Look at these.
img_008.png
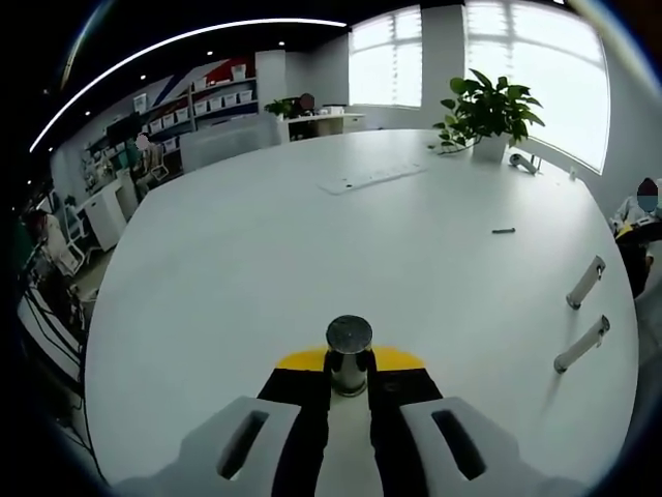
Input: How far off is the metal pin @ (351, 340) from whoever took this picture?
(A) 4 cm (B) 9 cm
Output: B
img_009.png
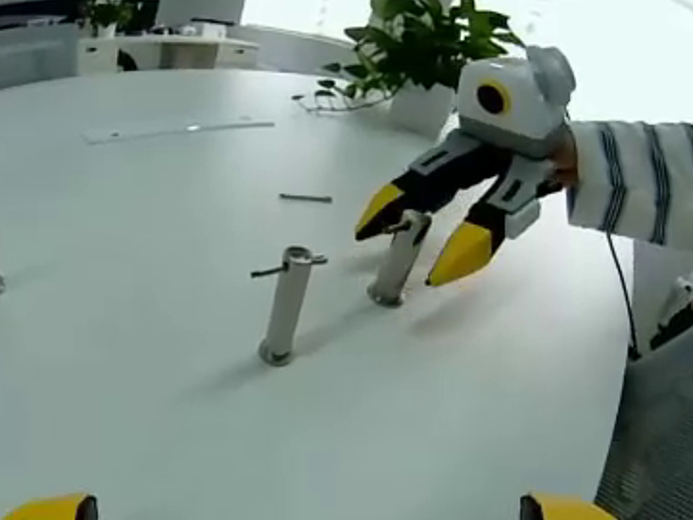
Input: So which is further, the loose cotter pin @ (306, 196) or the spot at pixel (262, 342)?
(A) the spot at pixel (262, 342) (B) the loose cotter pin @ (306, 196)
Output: B
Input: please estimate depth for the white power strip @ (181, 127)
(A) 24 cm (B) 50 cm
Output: B
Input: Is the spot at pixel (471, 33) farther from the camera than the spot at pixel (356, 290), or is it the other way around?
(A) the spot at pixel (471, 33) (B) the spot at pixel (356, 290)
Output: A
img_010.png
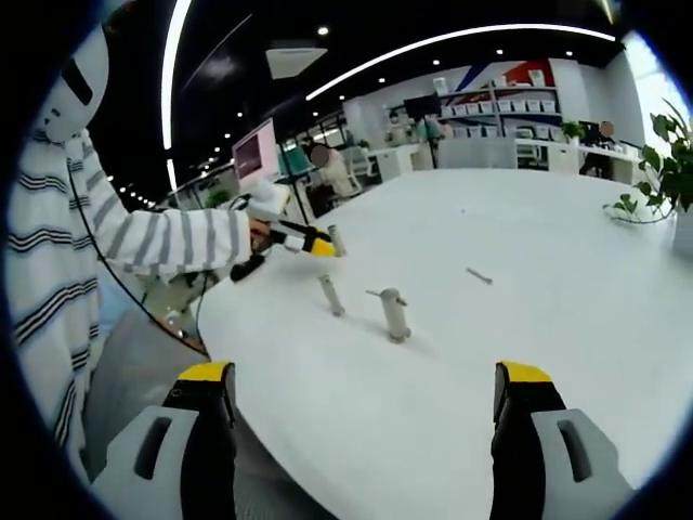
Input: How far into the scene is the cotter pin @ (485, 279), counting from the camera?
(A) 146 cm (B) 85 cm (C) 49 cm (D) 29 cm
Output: D
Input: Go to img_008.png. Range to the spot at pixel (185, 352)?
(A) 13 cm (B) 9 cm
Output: A
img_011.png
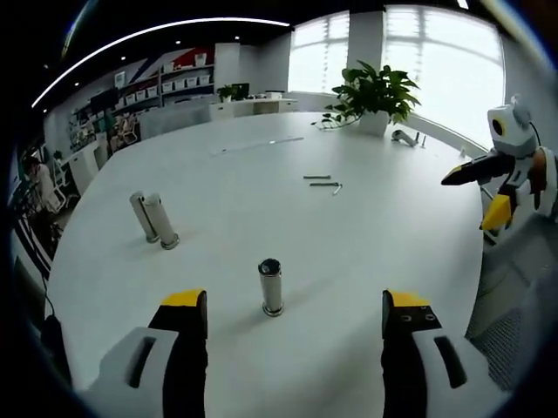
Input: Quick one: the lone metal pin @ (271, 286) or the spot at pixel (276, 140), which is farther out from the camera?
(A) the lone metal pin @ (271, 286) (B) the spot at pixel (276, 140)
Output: B
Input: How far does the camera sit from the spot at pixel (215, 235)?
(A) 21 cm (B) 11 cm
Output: A
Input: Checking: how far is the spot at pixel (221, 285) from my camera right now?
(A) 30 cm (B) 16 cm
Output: B
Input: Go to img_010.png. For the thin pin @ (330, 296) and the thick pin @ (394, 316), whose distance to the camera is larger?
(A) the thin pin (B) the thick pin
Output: A
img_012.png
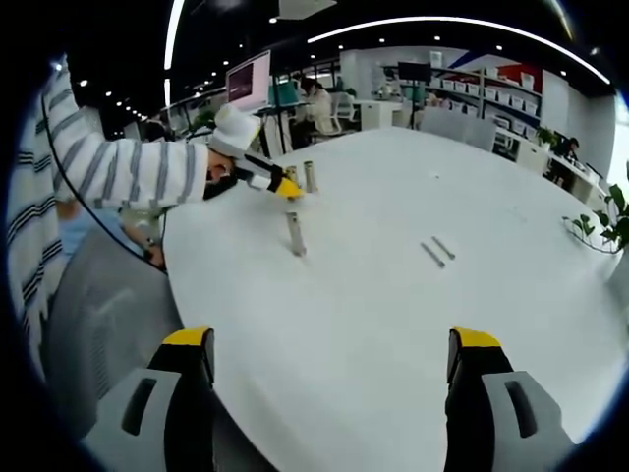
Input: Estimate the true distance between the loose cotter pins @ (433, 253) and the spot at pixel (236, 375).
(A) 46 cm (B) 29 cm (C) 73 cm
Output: B
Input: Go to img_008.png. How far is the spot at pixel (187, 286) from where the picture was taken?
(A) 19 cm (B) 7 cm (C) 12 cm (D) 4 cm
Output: A
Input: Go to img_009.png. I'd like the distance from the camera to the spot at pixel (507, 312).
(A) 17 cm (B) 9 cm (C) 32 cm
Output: C
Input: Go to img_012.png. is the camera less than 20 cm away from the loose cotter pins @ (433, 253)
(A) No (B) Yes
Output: A
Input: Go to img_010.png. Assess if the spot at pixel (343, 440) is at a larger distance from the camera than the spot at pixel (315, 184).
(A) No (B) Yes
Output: A
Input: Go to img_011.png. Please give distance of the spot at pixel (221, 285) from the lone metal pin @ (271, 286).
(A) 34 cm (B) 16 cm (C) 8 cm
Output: C
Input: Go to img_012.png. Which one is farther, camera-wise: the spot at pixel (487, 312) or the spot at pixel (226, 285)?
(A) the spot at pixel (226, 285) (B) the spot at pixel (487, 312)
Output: A
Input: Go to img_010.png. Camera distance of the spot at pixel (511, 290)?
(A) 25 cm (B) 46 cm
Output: A
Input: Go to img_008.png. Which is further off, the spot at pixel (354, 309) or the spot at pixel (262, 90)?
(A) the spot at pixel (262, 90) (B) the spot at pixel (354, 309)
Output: A
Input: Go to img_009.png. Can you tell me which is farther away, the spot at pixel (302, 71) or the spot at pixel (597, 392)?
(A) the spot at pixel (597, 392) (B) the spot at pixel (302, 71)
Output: B
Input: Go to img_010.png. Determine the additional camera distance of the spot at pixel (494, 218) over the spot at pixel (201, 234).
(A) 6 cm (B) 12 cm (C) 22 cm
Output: B
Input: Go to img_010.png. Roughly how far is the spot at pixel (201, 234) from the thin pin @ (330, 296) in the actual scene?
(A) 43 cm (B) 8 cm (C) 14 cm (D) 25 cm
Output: D
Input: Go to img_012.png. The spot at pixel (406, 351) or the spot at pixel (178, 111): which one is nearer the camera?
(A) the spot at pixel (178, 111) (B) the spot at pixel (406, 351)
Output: B
